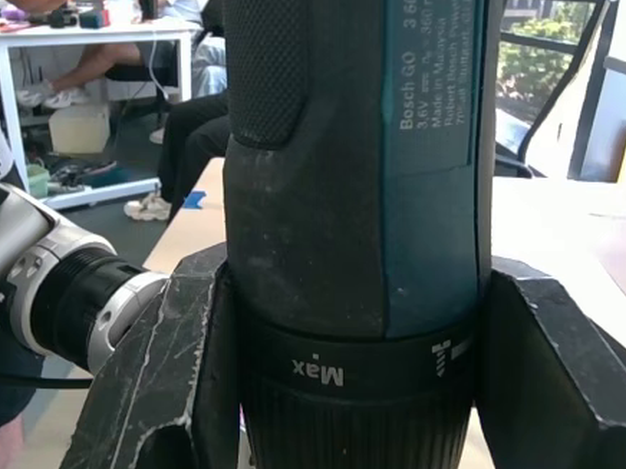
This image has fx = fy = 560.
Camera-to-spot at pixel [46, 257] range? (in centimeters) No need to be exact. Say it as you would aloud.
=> twenty-six centimetres
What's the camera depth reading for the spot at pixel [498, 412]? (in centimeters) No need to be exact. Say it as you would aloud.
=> eight centimetres
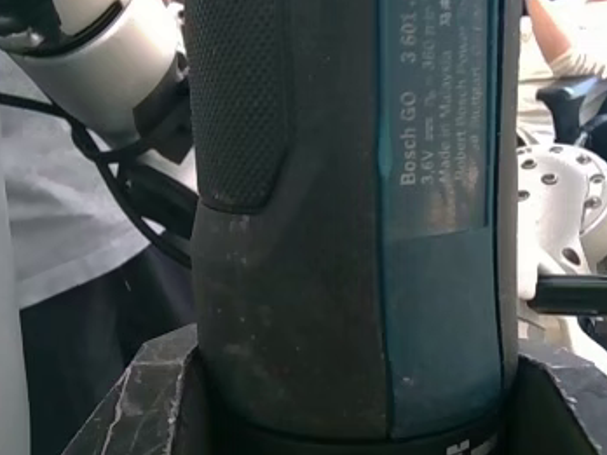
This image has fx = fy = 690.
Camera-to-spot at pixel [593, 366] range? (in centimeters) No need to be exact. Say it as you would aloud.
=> eight centimetres
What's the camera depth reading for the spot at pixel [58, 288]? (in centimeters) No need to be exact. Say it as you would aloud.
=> fifty-five centimetres
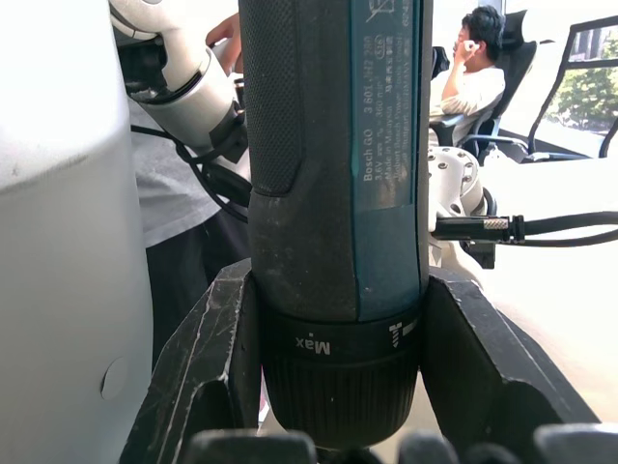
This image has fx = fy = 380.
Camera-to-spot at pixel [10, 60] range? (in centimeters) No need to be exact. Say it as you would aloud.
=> eleven centimetres
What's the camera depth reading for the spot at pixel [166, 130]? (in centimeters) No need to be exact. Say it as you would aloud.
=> twenty-nine centimetres
